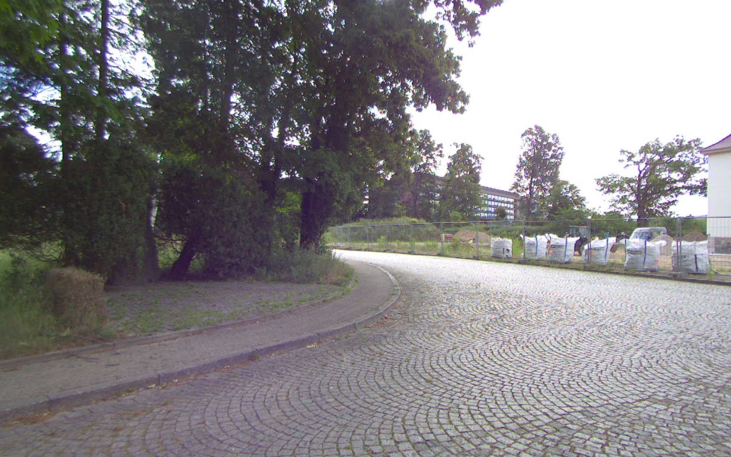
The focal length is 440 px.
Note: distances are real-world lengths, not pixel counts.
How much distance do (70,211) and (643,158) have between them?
292 ft

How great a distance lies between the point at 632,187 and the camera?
74538mm

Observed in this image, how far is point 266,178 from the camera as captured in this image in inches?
761

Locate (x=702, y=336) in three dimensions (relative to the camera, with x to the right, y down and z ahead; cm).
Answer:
(491, 151, 633)

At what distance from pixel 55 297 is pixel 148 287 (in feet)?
10.3

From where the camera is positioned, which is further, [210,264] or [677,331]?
[210,264]

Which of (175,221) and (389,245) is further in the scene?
(389,245)

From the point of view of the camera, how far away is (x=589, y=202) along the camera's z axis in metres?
77.9

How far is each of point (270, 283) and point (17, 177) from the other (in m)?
5.71

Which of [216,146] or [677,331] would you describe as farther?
[216,146]

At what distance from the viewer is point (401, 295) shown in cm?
1069

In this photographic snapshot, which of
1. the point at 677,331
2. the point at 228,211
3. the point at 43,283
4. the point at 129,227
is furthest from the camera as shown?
the point at 228,211

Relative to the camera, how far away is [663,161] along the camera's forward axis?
246 ft

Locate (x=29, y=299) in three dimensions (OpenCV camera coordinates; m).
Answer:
(-5.45, 1.11, 7.03)

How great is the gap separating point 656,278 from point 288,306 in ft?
40.3

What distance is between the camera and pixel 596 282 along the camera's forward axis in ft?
41.8

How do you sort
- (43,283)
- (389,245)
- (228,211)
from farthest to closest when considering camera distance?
(389,245) → (228,211) → (43,283)

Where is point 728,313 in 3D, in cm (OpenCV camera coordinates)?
(667, 150, 802)

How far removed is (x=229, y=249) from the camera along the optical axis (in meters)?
12.2

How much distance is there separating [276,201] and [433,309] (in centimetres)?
1214

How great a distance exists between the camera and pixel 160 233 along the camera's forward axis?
45.8 feet

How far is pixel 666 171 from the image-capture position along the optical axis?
70.5 meters

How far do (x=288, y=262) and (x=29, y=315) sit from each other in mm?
7561
